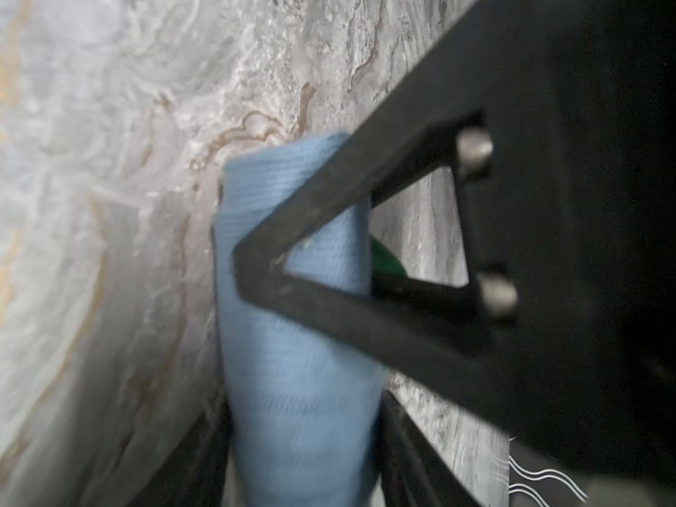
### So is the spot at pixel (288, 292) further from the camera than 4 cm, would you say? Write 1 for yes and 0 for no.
1

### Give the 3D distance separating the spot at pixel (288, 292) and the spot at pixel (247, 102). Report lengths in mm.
72 mm

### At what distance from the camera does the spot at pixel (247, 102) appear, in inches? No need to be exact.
4 in

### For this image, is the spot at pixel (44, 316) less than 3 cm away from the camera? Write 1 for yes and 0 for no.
0

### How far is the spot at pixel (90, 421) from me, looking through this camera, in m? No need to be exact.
0.06 m

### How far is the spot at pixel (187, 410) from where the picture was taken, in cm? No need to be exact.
8 cm

